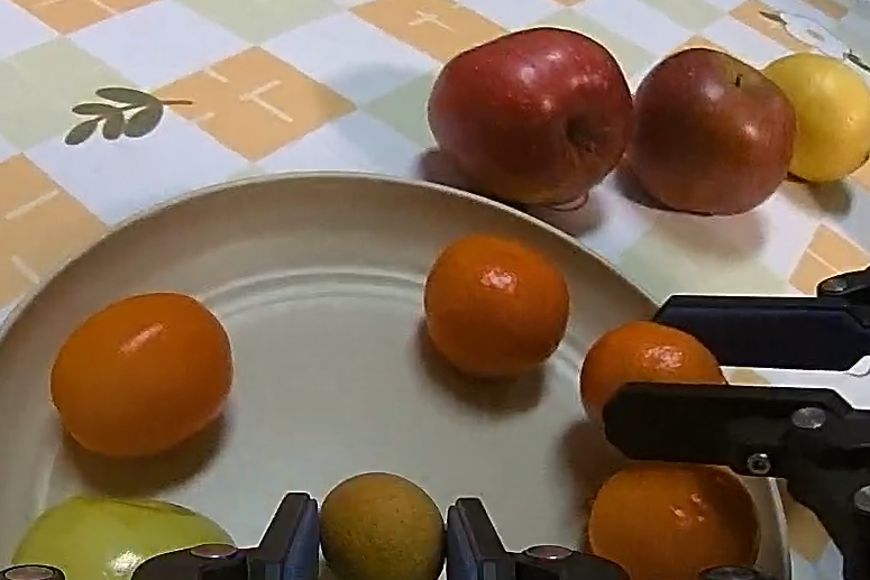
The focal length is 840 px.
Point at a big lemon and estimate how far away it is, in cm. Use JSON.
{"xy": [833, 103], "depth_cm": 30.9}
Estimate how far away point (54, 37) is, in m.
0.308
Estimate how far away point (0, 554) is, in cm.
16.0
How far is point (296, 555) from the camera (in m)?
0.125
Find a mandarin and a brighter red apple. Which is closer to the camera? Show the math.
Mandarin: at (142, 376), depth ≈ 17.5 cm
Brighter red apple: at (534, 108), depth ≈ 24.7 cm
Depths: 17.5 < 24.7
Answer: mandarin
